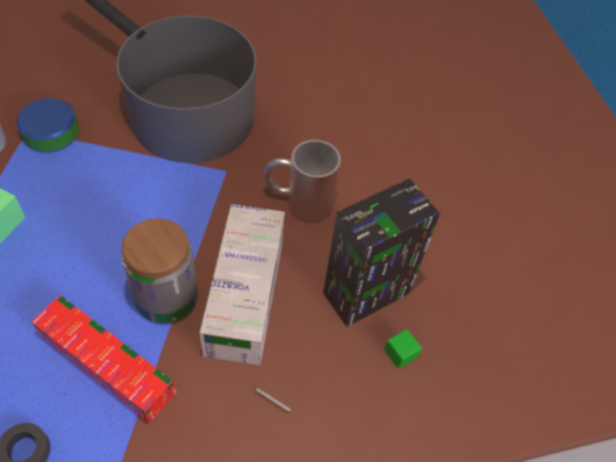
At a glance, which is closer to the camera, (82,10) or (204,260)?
(204,260)

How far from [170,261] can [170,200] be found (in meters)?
0.223

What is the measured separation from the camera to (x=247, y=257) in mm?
832

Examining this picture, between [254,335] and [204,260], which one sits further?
[204,260]

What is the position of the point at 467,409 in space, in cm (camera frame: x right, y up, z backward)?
(19.3, -21.5, -81.1)

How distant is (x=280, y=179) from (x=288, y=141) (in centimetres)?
7.6

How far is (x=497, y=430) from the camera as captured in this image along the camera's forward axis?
79.8cm

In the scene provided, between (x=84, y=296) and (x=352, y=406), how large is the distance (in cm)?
37.0

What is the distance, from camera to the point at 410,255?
79.2cm

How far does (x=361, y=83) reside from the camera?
112.2cm

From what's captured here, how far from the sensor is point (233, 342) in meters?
0.779

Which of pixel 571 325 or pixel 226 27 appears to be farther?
pixel 226 27

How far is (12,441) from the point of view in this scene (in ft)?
2.428

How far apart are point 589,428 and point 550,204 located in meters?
0.336

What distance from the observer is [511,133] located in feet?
3.540

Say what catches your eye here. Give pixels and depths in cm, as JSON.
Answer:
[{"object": "can", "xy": [48, 125], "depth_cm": 97.8}, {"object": "box", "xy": [104, 358], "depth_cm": 77.3}, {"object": "pot", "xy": [185, 79], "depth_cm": 109.5}]

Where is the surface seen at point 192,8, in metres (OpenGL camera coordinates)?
(-0.210, 0.402, -1.206)

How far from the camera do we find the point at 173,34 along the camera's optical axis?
40.70 inches
